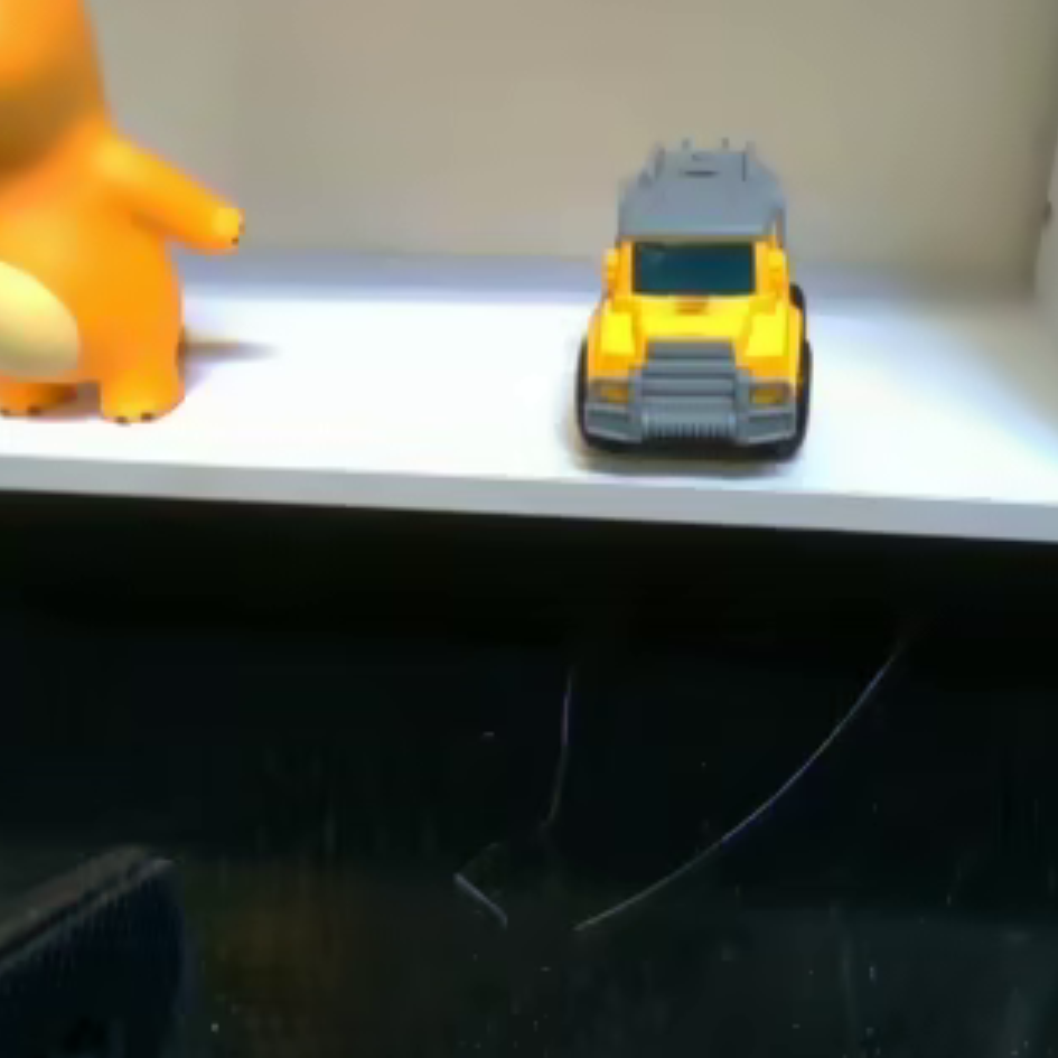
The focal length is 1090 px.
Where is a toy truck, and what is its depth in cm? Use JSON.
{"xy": [693, 357], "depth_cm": 27.4}
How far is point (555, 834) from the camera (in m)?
0.311
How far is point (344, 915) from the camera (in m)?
0.288
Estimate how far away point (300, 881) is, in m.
0.298
